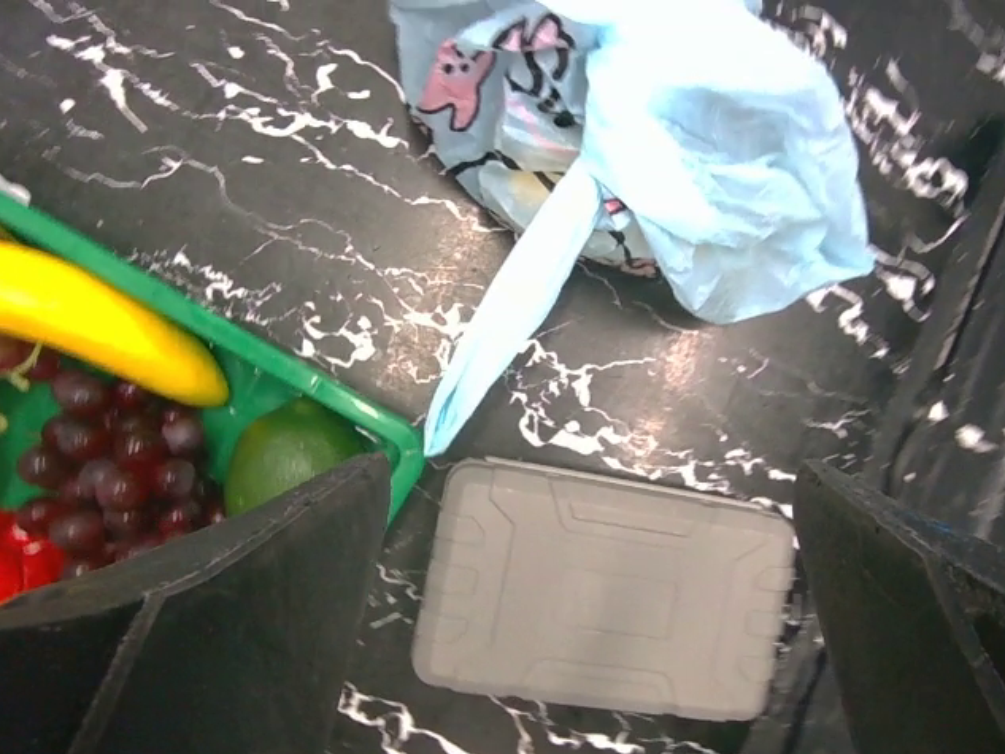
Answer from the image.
Taking depth into account, what's the distance between the banana at (13,292) and the grey ribbed rectangular case at (612,580)?
A. 8 in B. 12 in
B. 12 in
What's your best estimate of how long the grey ribbed rectangular case at (612,580) is?
A. 8 in B. 4 in
A. 8 in
I'm wondering whether the grey ribbed rectangular case at (612,580) is less wide than 2 in.
A. Yes B. No
B. No
Compute the depth of the bag at (645,135) in camera coordinates.
A. 5 in B. 11 in C. 24 in D. 3 in
B. 11 in
